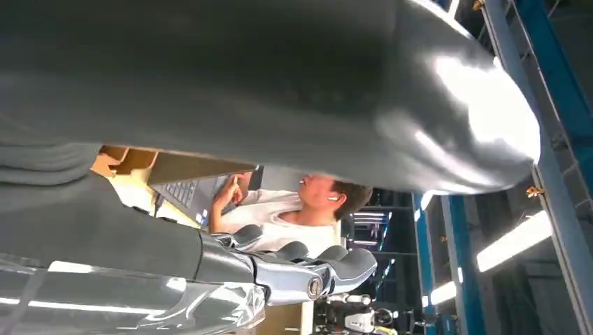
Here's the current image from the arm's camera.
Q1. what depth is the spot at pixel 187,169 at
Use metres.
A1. 0.512 m

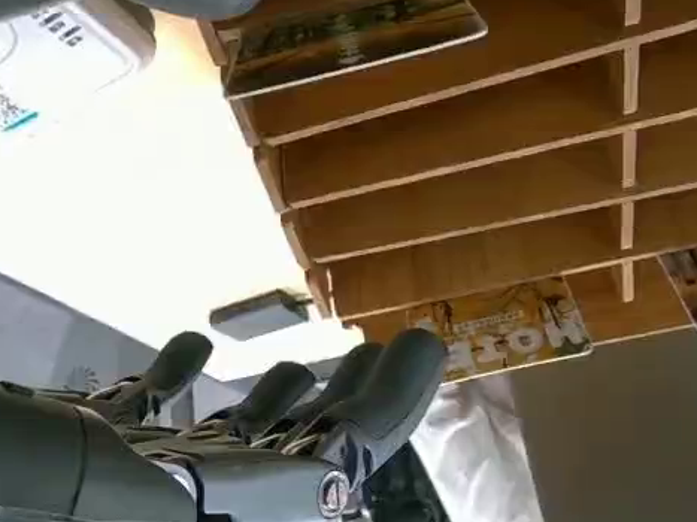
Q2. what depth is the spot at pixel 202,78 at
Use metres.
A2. 0.269 m

